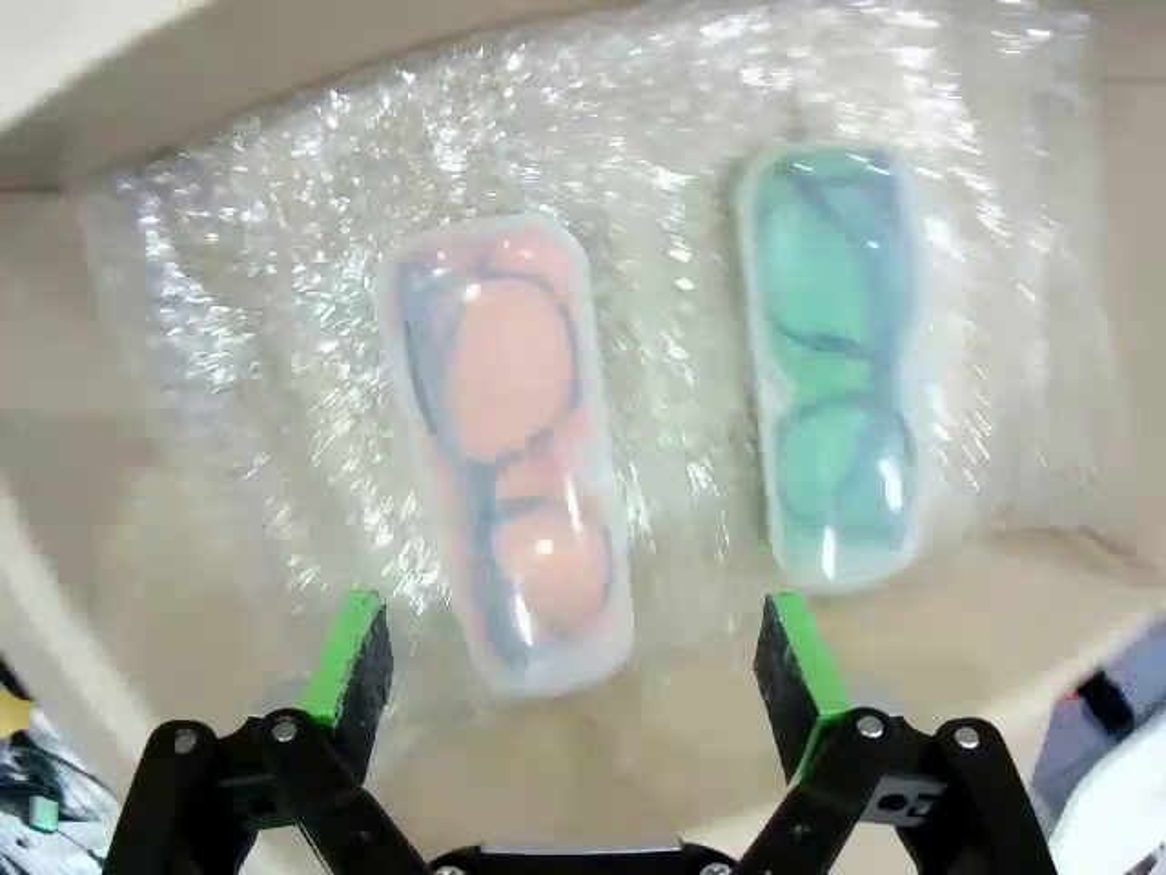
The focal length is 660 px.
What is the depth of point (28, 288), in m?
0.115
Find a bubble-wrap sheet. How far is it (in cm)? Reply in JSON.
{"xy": [602, 164], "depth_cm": 19.1}
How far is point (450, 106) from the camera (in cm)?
17.6
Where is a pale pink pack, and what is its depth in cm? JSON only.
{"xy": [507, 447], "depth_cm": 22.3}
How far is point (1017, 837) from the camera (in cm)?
6.3
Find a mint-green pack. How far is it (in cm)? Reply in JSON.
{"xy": [837, 365], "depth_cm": 20.4}
